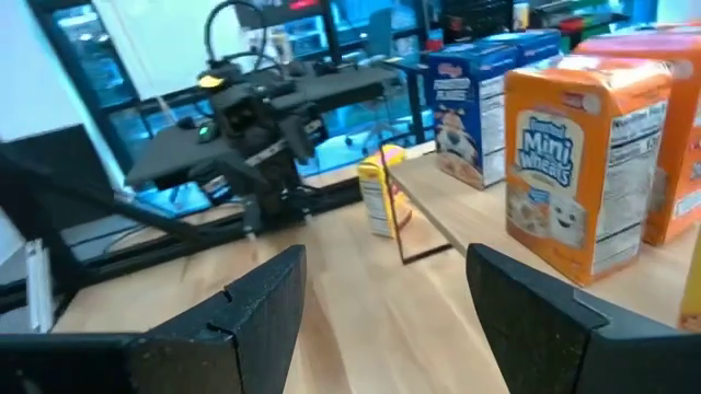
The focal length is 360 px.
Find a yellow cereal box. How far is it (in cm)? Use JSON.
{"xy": [376, 192], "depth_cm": 52.8}
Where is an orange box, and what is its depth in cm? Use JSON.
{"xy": [585, 104], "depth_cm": 17.2}
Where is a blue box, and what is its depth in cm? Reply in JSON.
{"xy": [468, 67], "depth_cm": 29.2}
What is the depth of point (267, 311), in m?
0.072
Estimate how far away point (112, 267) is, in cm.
62.7
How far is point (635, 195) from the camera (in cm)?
19.0
